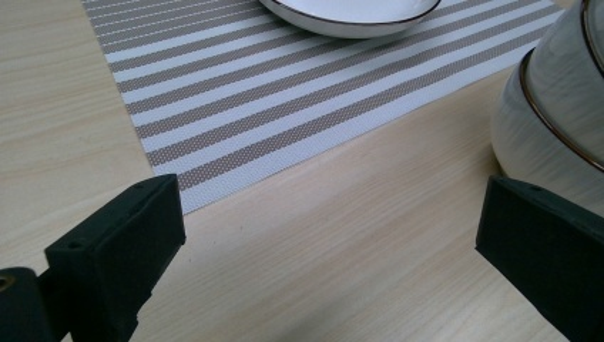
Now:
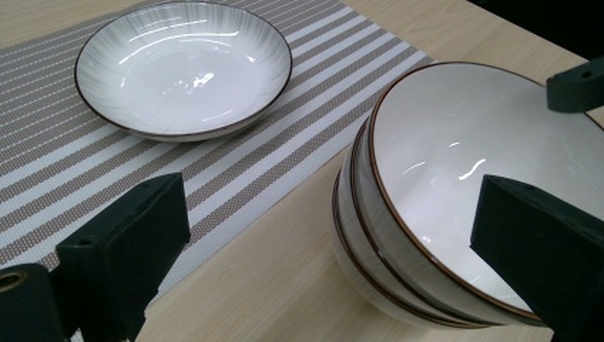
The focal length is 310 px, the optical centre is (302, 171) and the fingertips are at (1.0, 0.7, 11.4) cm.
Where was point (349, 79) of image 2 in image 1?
[488, 22]
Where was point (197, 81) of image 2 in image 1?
out of view
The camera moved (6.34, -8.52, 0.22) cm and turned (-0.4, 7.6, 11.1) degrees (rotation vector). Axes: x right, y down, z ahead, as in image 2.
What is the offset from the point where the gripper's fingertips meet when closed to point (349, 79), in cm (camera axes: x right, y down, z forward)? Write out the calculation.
Same point in image 1: (488, 22)
Lens distortion: small
Corrected for the turn = (488, 22) rotated by (0.4, -7.6, -11.1) degrees = (407, 1)
Parallax in y = 1 − 79 = -78 px
Pixels from centre = 1 − 171 = -170 px
Depth = (focal length × move down − pixels from centre × move ahead) / parallax = (310 × (-8.52) − (-170) × 0.22) / (-78) = (-2641.2 − (-37.4)) / (-78) = -2603.8 / (-78) = 33.4 cm
Right of the camera = (x − centre x) × depth / focal length = (349 − 302) × 33.4 / 310 = 5.1 cm
Down from the camera = (y − centre y) × depth / focal length = (79 − 171) × 33.4 / 310 = -9.9 cm
Offset = (right, down, depth) − fingertips = (5.1, -9.9, 33.4) − (1.0, 0.7, 11.4) = (4.1, -10.6, 22.0) cm
Would the fingertips close on that exact spot? no
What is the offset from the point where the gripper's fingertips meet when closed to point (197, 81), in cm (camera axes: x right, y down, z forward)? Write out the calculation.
Same point in image 1: out of view, so can't triangulate
Depth ≈ 29.0 cm
Right of the camera = (x − centre x) × depth / focal length = (197 − 302) × 29.0 / 310 = -9.8 cm
Down from the camera = (y − centre y) × depth / focal length = (81 − 171) × 29.0 / 310 = -8.4 cm
Offset = (right, down, depth) − fingertips = (-9.8, -8.4, 29.0) − (1.0, 0.7, 11.4) = (-10.8, -9.1, 17.6) cm
Would the fingertips close on that exact spot? no
